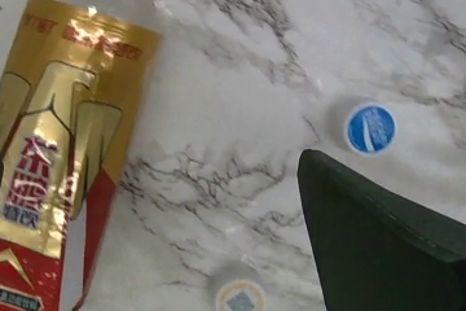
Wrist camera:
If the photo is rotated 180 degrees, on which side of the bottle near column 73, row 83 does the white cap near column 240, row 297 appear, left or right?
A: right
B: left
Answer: B
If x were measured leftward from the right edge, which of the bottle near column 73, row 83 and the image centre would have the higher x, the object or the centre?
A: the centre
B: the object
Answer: B
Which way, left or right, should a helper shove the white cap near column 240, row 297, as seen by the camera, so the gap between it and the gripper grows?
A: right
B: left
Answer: A
